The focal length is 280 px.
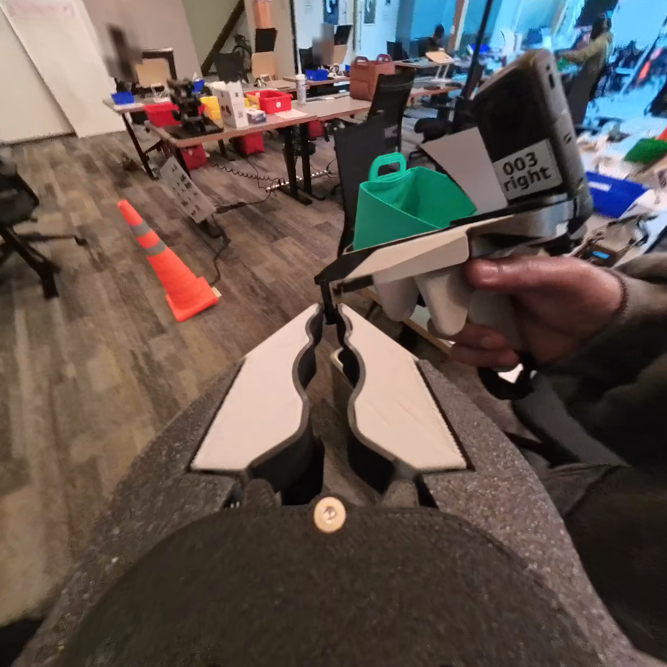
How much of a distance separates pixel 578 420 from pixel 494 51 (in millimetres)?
6571

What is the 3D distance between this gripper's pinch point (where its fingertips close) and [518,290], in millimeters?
115

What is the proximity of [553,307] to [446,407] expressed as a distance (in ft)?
0.526

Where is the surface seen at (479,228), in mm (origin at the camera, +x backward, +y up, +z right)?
(-144, 54, 75)

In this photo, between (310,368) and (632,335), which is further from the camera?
(632,335)

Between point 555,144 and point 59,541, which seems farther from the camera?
point 59,541

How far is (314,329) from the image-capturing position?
0.382 ft

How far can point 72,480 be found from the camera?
123.5 cm

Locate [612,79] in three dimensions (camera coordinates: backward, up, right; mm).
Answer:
(-4434, 4021, 4423)

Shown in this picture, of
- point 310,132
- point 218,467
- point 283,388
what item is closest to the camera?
point 218,467

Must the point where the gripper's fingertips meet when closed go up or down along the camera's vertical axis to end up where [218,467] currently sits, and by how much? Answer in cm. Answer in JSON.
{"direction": "down", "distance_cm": 4.5}

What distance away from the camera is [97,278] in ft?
7.112

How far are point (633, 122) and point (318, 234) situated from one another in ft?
11.467

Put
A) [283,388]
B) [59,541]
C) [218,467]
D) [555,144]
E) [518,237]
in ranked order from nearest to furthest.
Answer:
[218,467]
[283,388]
[518,237]
[555,144]
[59,541]

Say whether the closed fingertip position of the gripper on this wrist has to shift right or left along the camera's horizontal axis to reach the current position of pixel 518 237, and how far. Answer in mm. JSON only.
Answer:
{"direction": "right", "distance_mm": 100}

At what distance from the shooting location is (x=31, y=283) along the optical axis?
2.141 metres

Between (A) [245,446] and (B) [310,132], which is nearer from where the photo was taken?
(A) [245,446]

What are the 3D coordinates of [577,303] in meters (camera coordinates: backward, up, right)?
(-0.178, 0.019, 0.155)

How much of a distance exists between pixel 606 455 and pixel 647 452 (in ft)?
2.007

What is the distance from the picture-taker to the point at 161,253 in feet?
5.318

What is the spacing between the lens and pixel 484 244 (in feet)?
0.494

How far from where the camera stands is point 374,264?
148 mm

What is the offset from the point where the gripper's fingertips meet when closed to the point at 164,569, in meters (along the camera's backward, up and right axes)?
(0.108, -0.052, -0.027)

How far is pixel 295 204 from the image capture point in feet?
9.775

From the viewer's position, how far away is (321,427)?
1.365 m

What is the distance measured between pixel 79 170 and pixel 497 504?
17.871 ft

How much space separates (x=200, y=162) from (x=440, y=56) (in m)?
3.449
